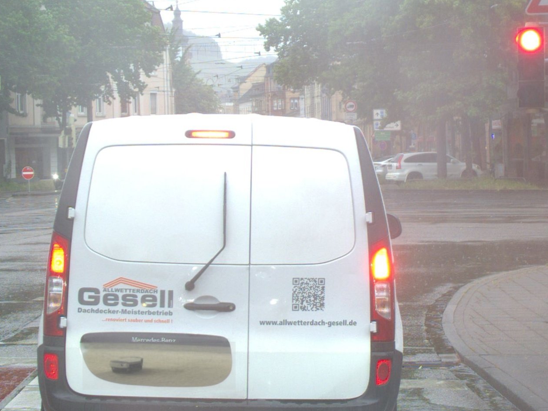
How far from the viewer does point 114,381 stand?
270 inches

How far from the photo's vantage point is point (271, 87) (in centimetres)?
682

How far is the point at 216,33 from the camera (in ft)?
22.4

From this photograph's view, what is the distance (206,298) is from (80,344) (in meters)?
0.62

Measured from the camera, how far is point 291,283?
683cm

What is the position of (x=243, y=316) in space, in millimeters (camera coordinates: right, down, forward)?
(-141, 504, 6817)

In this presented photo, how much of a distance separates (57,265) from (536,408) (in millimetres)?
3842

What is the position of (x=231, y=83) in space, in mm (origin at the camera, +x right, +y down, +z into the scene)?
(-195, -554, 6839)

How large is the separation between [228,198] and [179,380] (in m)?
0.86

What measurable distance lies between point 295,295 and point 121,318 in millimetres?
805

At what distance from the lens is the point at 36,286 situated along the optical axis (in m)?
6.90

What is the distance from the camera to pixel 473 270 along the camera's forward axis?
6841mm

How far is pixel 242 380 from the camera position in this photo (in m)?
6.84

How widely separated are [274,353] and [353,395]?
412mm

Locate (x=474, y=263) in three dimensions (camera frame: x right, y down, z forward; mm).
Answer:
(927, 268, 6918)

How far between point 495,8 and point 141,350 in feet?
186

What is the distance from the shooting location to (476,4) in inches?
2416

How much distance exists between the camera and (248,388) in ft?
22.4
